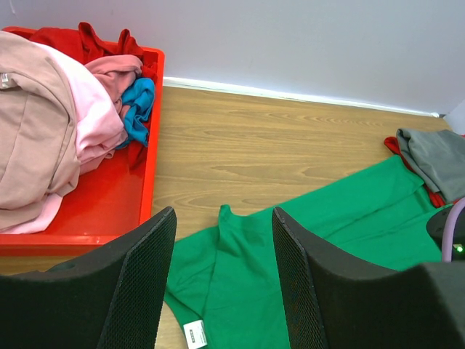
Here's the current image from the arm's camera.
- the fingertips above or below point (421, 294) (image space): above
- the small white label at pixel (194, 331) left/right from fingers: 4.5 cm to the left
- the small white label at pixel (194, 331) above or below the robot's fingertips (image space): below
